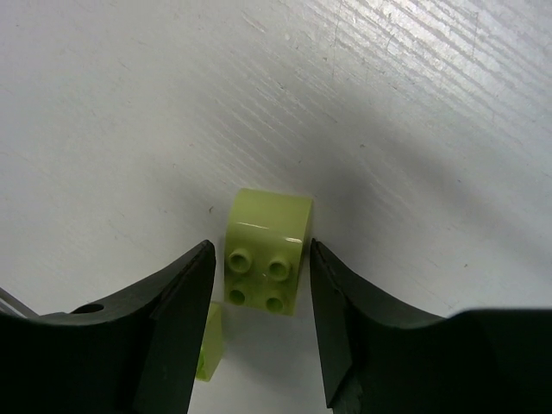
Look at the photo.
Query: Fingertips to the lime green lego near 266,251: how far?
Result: 0.7 inches
